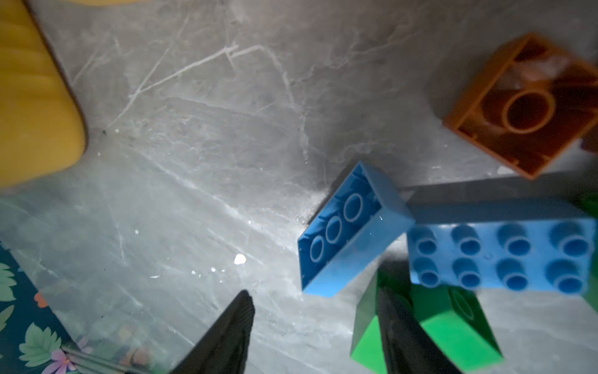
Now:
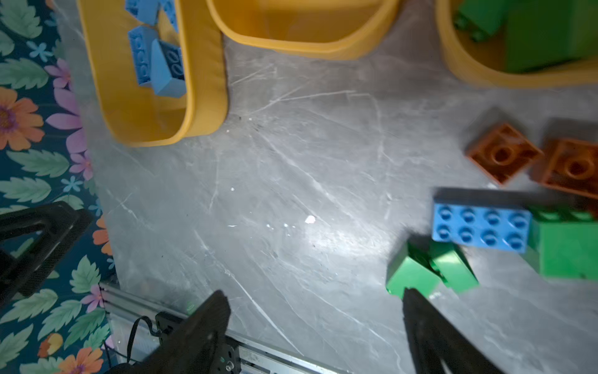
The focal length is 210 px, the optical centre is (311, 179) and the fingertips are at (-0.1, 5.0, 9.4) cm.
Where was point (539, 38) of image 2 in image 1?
out of view
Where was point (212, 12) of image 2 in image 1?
out of view
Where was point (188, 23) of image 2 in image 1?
out of view
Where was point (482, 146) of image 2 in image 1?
[477, 101]
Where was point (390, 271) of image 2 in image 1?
[357, 329]
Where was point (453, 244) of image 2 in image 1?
[448, 290]
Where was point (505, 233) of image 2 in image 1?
[544, 263]
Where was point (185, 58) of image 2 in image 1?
out of view
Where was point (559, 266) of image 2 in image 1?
out of view
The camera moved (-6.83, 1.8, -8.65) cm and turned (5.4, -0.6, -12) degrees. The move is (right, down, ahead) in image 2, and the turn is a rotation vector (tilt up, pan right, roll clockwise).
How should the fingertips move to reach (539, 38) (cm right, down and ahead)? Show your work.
Same point in image 1: out of view, so can't triangulate
Depth ≈ 12.7 cm
Right of the camera ≈ 13.9 cm
Down from the camera ≈ -8.1 cm
Offset = (right, down, depth) - fingertips = (13.9, -8.1, 12.7) - (-0.1, 5.0, 9.4) = (14.0, -13.1, 3.3) cm
Between the fingers? no
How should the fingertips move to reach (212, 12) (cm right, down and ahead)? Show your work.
Same point in image 1: out of view, so can't triangulate
Depth ≈ 17.5 cm
Right of the camera ≈ -8.4 cm
Down from the camera ≈ -13.1 cm
Offset = (right, down, depth) - fingertips = (-8.4, -13.1, 17.5) - (-0.1, 5.0, 9.4) = (-8.3, -18.1, 8.1) cm
Between the fingers? no
